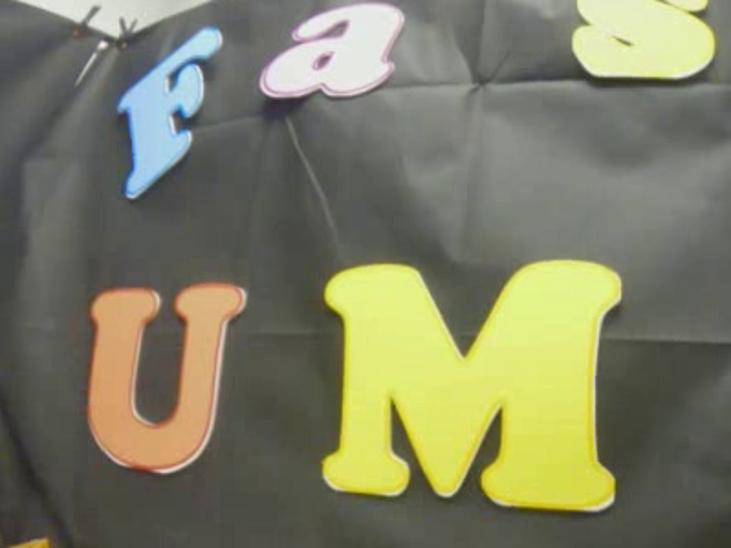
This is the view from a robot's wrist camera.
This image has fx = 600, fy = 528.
How far is it from the surface at (671, 418) over to the surface at (286, 253) (centimetres)? Round it. Say it as you would aloud.
Answer: Fifty-five centimetres.
what's the real distance the surface at (156, 506) to the surface at (603, 361)
Answer in centimetres. Round it. Say it as you would aloud.
Answer: Sixty-six centimetres.
The surface at (336, 405) is how far from the surface at (228, 330) (centimetres)? Round it. Say it as you would aloud.
Answer: Twenty-one centimetres.
Does the camera see the surface at (286, 253) from a shorter distance than the surface at (336, 405)?
Answer: No.
What is the distance between the camera and the surface at (156, 506) (centimetres)? Round it. Say it as you would aloud.
Answer: Seventy-six centimetres.
Report the depth value at the surface at (228, 330). Answer in centimetres. Round it. Say it as you would aloud.
Answer: Eighty-one centimetres.
How big is the depth gap between the surface at (420, 19) and the surface at (603, 361) (centimetres)? Round it. Say it as you would aloud.
Answer: Thirty-two centimetres.
Find the distance between the surface at (671, 418) and the camera. Answer in centimetres. Round it. Say it as you would aloud.
Answer: Fifty-four centimetres.
